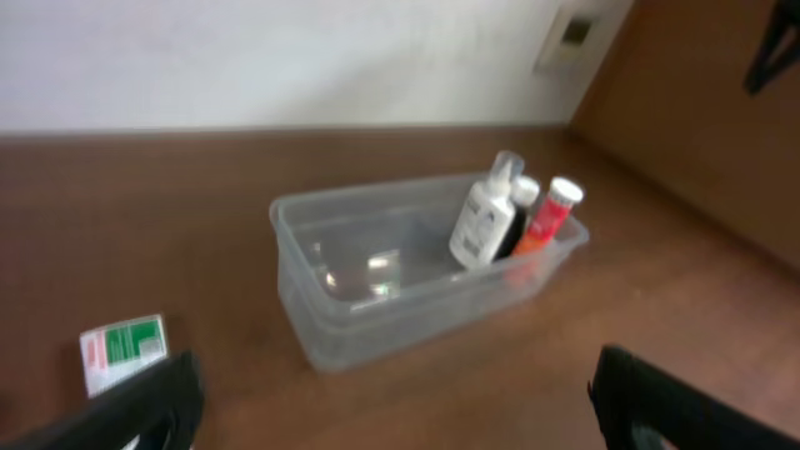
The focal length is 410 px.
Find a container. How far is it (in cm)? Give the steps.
Position in the image: (368, 266)
Endpoints: (422, 180), (442, 331)
Size in pixels = √((442 − 422)² + (331 − 180)²) = 152 px
Physical size ≈ 15.8 cm
Depth = focal length × physical size ÷ size in pixels = 410 × 15.8 ÷ 152 = 42.6 cm
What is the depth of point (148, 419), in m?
0.075
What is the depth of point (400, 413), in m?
0.337
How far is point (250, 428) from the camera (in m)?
0.297
